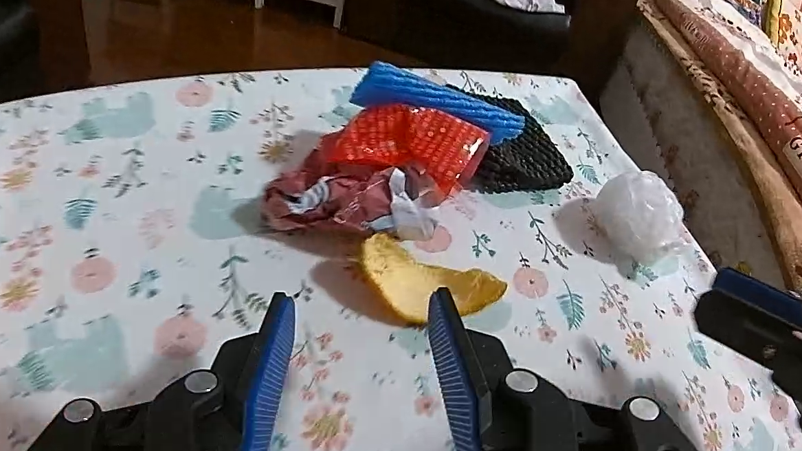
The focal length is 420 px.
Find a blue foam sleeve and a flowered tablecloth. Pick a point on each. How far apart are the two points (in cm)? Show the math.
Blue foam sleeve: at (436, 98), depth: about 20.4 cm
Flowered tablecloth: at (85, 222), depth: about 19.3 cm
Gap in the image plane: about 19.6 cm
Depth gap = 20.4 - 19.3 = 1.1 cm
Straight-line distance = sqrt(gap in the image plane^2 + depth gap^2) = sqrt(19.6^2 + 1.1^2) = 19.6 cm
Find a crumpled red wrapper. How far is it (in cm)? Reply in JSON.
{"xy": [346, 194], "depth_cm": 19.2}
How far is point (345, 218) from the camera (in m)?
0.191
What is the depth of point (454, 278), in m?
0.199
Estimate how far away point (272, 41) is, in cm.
137.8
